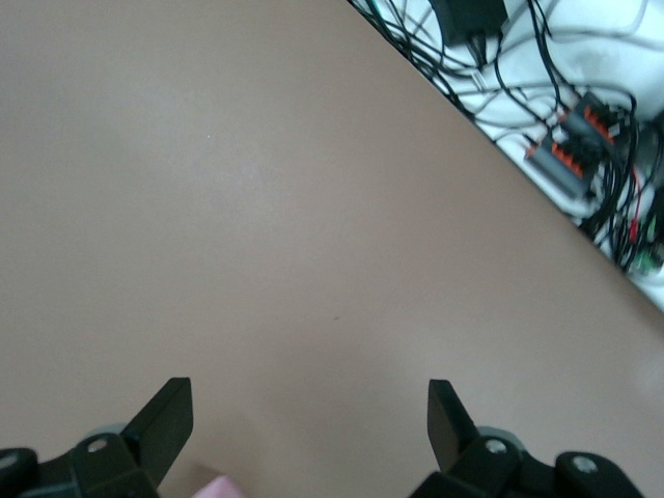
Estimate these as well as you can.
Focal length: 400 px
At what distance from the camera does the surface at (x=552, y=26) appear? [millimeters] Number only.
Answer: 540
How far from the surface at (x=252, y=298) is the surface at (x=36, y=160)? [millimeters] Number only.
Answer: 322
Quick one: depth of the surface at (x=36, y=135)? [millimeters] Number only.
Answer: 503
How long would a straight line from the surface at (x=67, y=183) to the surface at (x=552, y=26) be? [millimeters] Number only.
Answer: 671
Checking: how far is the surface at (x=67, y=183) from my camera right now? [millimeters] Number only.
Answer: 505
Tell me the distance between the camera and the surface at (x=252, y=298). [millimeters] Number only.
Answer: 525
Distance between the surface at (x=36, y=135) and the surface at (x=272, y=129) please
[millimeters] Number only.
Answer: 295
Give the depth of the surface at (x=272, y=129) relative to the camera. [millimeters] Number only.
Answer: 536
